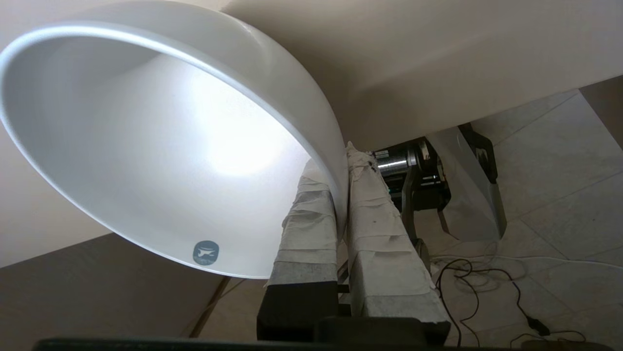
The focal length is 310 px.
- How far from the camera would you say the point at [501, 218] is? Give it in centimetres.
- ~103.0 cm
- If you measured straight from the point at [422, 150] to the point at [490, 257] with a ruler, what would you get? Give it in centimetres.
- ~79.6 cm
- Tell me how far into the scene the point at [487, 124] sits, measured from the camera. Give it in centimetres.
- ~108.0 cm
